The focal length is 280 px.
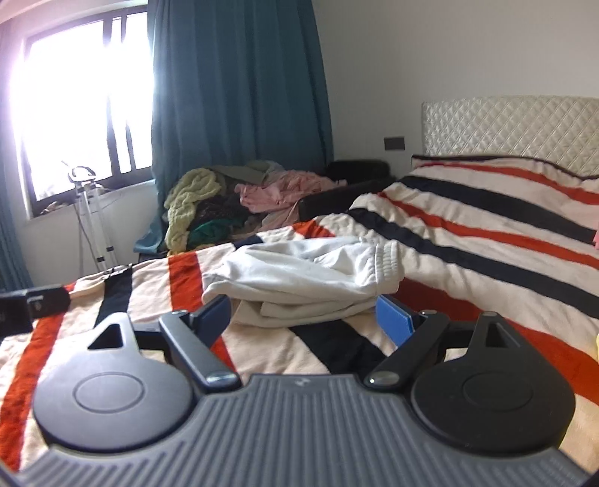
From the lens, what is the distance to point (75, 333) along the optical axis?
450mm

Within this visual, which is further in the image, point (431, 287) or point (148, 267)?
point (148, 267)

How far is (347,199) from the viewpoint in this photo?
1532mm

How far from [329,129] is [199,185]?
1.232 m

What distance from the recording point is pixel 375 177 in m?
1.867

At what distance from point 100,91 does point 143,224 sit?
1.090 meters

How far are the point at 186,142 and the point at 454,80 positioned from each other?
1683 millimetres

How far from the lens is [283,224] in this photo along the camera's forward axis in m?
1.497

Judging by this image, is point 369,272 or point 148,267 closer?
point 369,272

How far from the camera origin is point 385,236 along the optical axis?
31.69 inches

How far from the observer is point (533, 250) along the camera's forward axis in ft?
1.737

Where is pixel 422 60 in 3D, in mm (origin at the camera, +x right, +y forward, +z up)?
(680, 1295, 1001)

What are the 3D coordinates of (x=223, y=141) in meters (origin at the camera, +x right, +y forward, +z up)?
(-0.570, 1.823, 0.637)

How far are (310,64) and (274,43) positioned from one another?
360 mm

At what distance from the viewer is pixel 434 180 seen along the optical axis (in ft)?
3.528

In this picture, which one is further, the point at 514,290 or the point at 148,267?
the point at 148,267

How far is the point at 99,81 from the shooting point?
1410mm
